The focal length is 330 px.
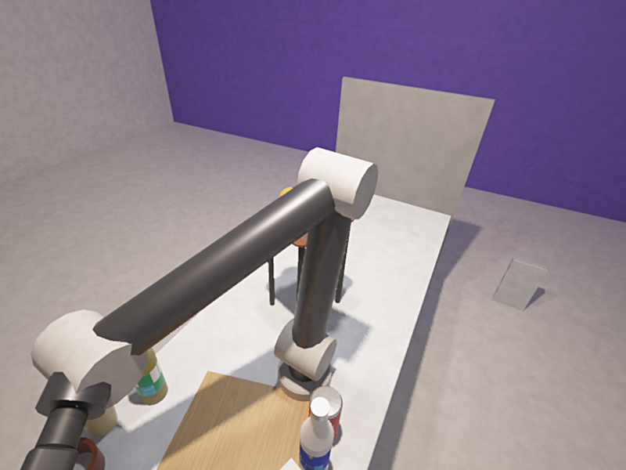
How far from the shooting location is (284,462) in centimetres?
67.0

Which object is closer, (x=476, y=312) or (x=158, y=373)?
(x=158, y=373)

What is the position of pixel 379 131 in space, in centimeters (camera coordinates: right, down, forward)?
(29.1, -45.0, 143.4)

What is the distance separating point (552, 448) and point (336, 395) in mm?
1299

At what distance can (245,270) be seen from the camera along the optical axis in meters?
0.51

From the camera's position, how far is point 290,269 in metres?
1.14

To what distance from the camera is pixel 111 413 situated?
68.3cm

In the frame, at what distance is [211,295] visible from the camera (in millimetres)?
495

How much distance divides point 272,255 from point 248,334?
0.47 m

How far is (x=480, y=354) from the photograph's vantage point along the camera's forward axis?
5.619 feet

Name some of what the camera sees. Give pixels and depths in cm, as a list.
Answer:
- bottle (316, 437): 55.7 cm

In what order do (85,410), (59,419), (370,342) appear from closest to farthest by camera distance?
(59,419) → (85,410) → (370,342)

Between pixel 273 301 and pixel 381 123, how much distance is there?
0.90 metres

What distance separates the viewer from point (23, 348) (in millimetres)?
1613

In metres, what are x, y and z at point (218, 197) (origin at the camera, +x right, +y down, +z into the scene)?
(-0.819, -0.323, 2.867)

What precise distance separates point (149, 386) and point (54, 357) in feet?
1.06

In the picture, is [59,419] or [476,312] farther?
[476,312]

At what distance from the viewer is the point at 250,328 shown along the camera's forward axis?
0.93m
